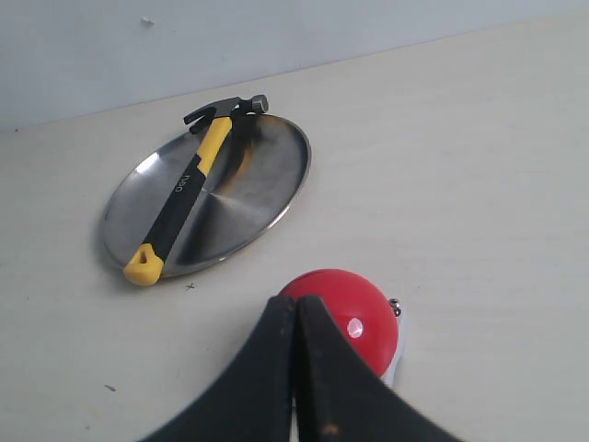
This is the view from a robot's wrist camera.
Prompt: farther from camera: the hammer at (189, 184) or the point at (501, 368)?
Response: hammer at (189, 184)

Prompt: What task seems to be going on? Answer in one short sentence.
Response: The gripper seems to be reaching for or pressing the red button.

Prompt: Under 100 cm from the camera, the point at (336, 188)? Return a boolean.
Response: True

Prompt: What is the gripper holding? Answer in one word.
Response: Nothing

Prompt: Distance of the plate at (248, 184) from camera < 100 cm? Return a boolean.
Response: True

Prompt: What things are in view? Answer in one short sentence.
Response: A hammer on a metal plate, a red dome button and part of a dark gripper are in view on a light table.

